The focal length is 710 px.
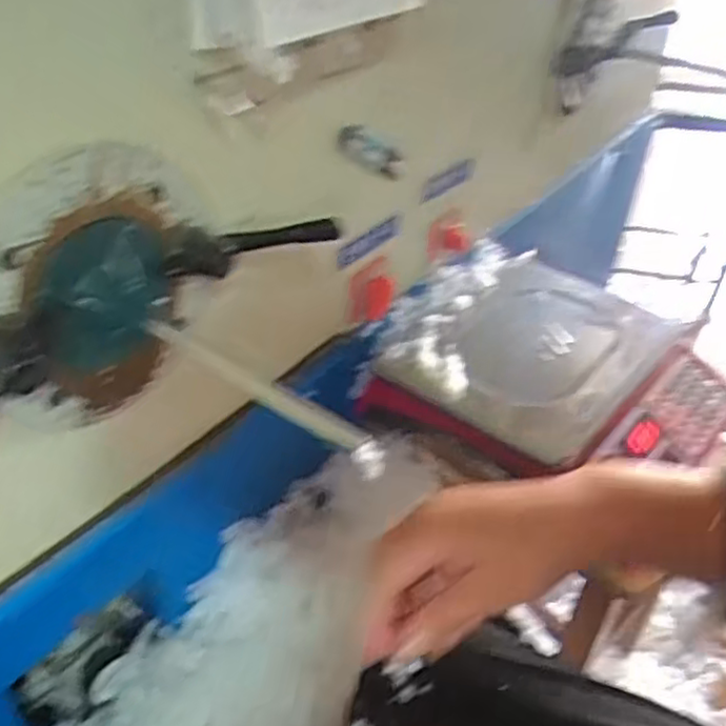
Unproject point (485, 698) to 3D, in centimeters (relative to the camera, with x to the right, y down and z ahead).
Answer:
(8.0, 21.9, 46.2)

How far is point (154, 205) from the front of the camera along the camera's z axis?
1.561 ft

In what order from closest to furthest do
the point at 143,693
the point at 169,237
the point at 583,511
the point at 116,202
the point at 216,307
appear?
the point at 583,511 → the point at 116,202 → the point at 169,237 → the point at 216,307 → the point at 143,693

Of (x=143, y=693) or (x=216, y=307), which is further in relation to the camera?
(x=143, y=693)

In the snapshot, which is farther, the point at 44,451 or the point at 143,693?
the point at 143,693

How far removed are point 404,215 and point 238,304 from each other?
248 millimetres

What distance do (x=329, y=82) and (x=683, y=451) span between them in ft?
1.676

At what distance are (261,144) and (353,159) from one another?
150 mm

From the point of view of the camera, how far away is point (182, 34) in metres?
0.455

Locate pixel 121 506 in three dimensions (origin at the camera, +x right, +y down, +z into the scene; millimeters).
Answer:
(-206, 122, 599)

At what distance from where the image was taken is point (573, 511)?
1.184ft

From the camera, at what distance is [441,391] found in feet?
2.363

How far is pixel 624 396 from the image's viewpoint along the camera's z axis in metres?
0.757

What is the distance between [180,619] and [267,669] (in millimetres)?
98

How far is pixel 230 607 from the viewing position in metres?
0.669

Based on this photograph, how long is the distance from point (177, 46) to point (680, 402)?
2.031ft

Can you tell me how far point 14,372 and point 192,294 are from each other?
0.551 ft

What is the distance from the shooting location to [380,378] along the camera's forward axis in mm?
753

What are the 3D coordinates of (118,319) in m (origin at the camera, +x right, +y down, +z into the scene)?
(-0.159, -0.028, 0.461)

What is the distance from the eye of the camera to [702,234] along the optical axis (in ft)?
6.330

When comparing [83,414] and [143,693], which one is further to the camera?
[143,693]

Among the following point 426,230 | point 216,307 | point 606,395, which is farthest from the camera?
point 426,230

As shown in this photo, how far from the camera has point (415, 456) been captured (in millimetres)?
795
